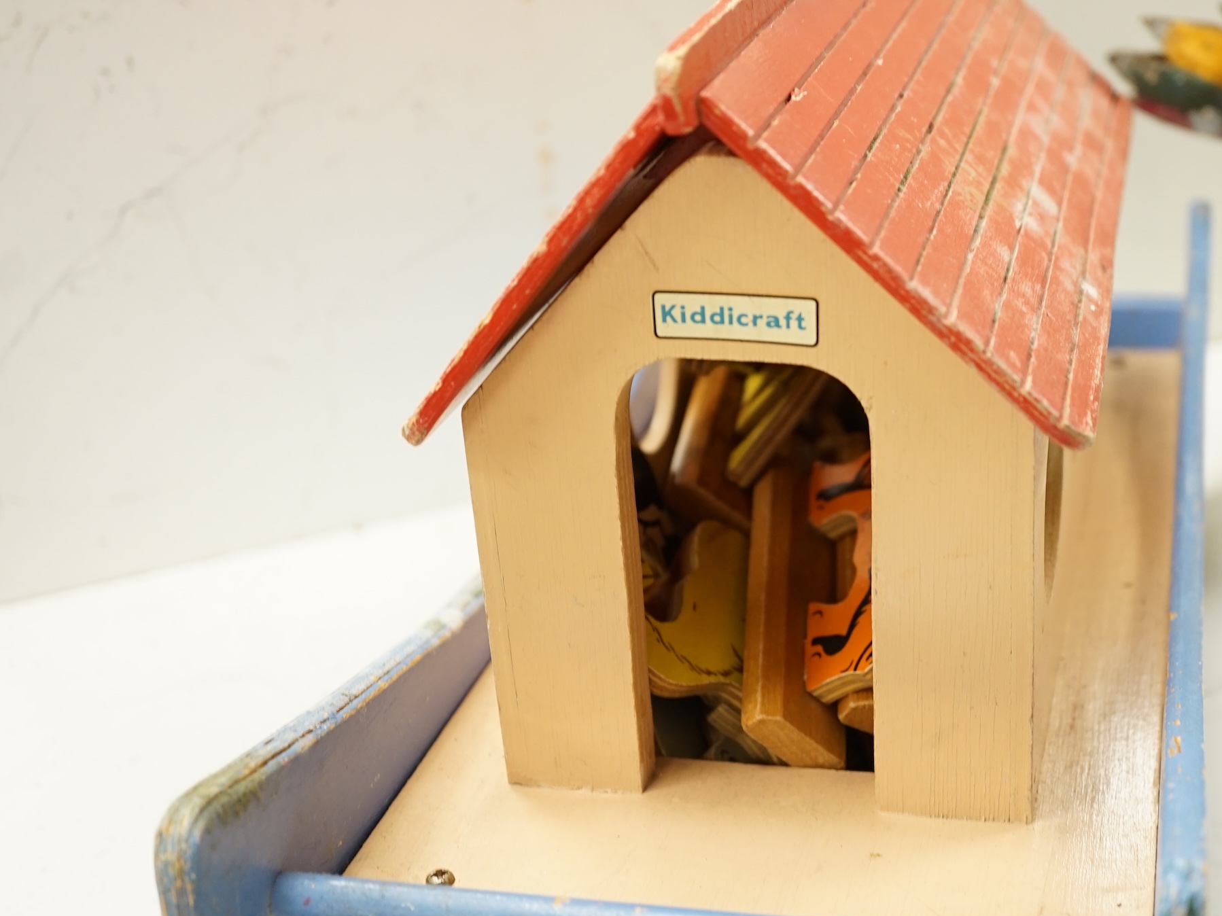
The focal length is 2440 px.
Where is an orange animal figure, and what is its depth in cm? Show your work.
Position in the image: (851, 611)
Opposite edges: (839, 696), (843, 465)
Apparent size = sqrt((843 - 839)^2 + (696 - 465)^2) = 231 px
Physical size: about 6.0 cm
Distance from the camera = focal length * physical size / apparent size = 2440 * 6.0 / 231 = 63.4 cm
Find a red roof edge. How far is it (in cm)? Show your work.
Position in the image: (542, 270)
Opposite edges: (410, 442), (660, 115)
Apparent size = sqrt((660 - 410)^2 + (442 - 115)^2) = 412 px
Physical size: about 9.1 cm
Distance from the camera = focal length * physical size / apparent size = 2440 * 9.1 / 412 = 53.9 cm
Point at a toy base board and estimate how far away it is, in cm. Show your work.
Position in the image: (835, 810)
Opposite edges: (346, 871), (1165, 663)
Apparent size = sqrt((1165 - 346)^2 + (871 - 663)^2) = 845 px
Physical size: about 20.6 cm
Distance from the camera = focal length * physical size / apparent size = 2440 * 20.6 / 845 = 59.5 cm
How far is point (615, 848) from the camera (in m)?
0.587
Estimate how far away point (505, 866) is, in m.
0.583
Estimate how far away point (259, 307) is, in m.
0.830
